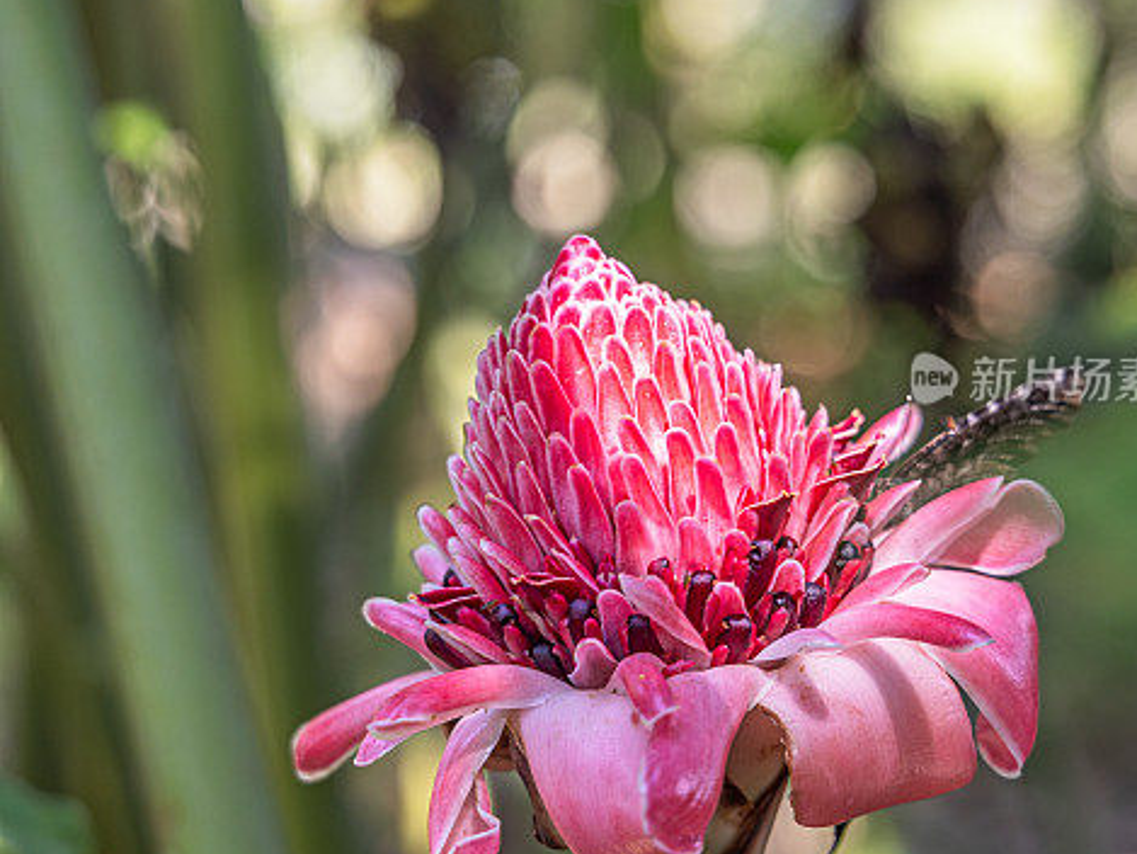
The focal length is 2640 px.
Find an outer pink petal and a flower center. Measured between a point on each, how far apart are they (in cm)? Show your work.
Outer pink petal: at (636, 770), depth ≈ 41.6 cm
Flower center: at (650, 607), depth ≈ 44.1 cm
Gap in the image plane ≈ 2.4 cm
Depth gap = 44.1 − 41.6 = 2.5 cm
Distance = √(gap in the image plane² + depth gap²) = √(2.4² + 2.5²) = 3.5 cm
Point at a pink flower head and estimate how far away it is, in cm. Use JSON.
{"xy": [687, 595], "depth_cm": 45.3}
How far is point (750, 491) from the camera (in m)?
0.47
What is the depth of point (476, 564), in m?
0.47
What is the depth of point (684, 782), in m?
0.41
